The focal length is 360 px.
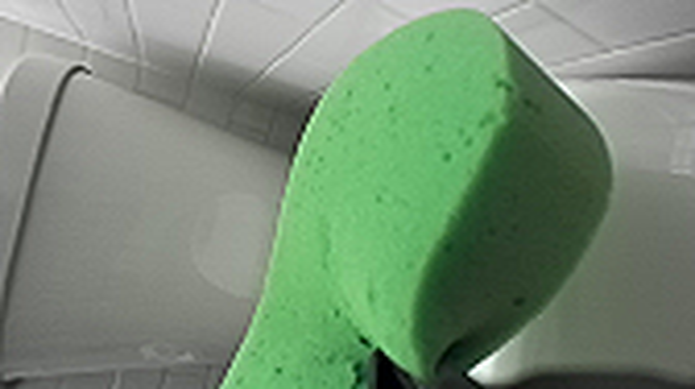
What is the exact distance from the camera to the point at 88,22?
18.87 inches

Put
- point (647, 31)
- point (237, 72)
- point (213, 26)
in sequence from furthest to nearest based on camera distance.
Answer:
point (237, 72) > point (213, 26) > point (647, 31)

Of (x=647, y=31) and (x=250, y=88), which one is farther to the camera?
(x=250, y=88)

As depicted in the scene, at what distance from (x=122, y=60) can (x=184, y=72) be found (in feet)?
0.352

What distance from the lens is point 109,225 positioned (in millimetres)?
446

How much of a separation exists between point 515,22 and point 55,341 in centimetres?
58.7

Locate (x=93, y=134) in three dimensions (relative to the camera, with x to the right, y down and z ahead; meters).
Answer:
(-0.303, -0.079, 0.448)

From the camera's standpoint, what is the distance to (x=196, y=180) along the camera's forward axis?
19.52 inches

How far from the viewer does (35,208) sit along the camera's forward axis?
16.17 inches

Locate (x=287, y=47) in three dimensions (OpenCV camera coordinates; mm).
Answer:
(-54, -163, 391)

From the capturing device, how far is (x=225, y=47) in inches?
17.23

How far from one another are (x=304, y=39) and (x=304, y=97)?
0.204 meters

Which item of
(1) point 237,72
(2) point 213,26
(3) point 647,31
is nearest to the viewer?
(3) point 647,31

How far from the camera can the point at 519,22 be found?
240mm

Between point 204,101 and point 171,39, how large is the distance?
192 mm

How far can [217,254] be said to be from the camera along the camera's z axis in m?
0.499

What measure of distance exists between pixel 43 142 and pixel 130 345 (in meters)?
0.275

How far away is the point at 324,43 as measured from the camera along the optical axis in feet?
1.175

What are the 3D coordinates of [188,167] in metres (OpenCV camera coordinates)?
(-0.203, -0.041, 0.494)

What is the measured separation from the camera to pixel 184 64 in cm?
54.7

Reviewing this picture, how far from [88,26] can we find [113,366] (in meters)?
0.465

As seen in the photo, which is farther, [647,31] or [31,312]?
[31,312]

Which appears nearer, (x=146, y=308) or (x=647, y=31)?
(x=647, y=31)
